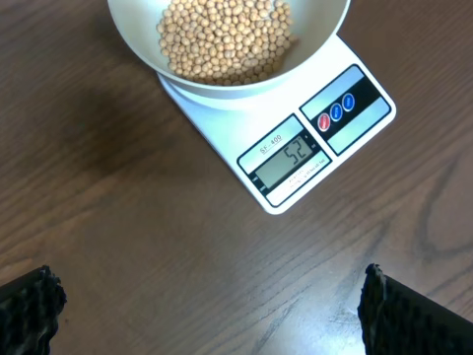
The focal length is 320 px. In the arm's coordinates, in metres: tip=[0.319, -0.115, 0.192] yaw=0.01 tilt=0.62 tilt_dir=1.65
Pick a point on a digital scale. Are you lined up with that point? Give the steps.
Digital scale: pixel (284, 133)
Where the gripper would land if it went straight down: (222, 249)
Gap right in the picture ≈ 0.055 m
Gap up in the picture ≈ 0.103 m
Picture right, in the arm's axes = (cos(yaw), sin(yaw)) = (cos(0.01), sin(0.01)) = (1.000, 0.010)
Picture up, in the arm's axes = (-sin(yaw), cos(yaw)) = (-0.010, 1.000)
Move = gap right × picture right + gap up × picture up = 0.055 × (1.000, 0.010) + 0.103 × (-0.010, 1.000) = (0.054, 0.104) m
Target = tip + move = (0.319, -0.115) + (0.054, 0.104) = (0.373, -0.011) m
Distance to move = √(0.054² + 0.104²) = 0.117 m
Lined up (within 0.02 m)? 0.117 ≥ 0.02, so no
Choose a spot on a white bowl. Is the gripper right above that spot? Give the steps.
White bowl: pixel (139, 29)
Where the gripper would land if it went straight down: (222, 249)
Gap right in the picture ≈ -0.064 m
Gap up in the picture ≈ 0.173 m
Picture right, in the arm's axes = (cos(yaw), sin(yaw)) = (cos(0.01), sin(0.01)) = (1.000, 0.010)
Picture up, in the arm's axes = (-sin(yaw), cos(yaw)) = (-0.010, 1.000)
Move = gap right × picture right + gap up × picture up = -0.064 × (1.000, 0.010) + 0.173 × (-0.010, 1.000) = (-0.066, 0.172) m
Target = tip + move = (0.319, -0.115) + (-0.066, 0.172) = (0.253, 0.057) m
Distance to move = √((-0.066)² + 0.172²) = 0.184 m
Lined up (within 0.02 m)? 0.184 ≥ 0.02, so no
